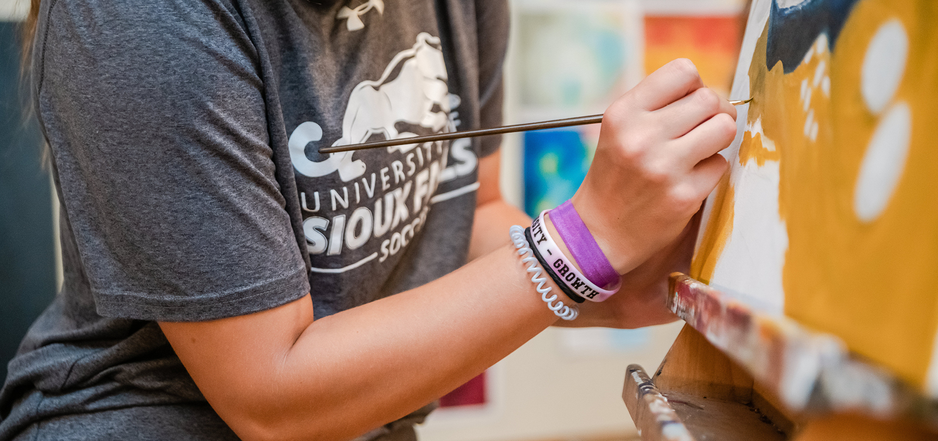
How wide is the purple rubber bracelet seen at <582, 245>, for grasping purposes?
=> 1.7 centimeters
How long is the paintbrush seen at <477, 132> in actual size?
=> 27.9 centimeters
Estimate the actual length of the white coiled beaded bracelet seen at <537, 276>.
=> 6.6 centimeters
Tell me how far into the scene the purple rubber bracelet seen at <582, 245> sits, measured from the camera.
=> 40.1 centimeters
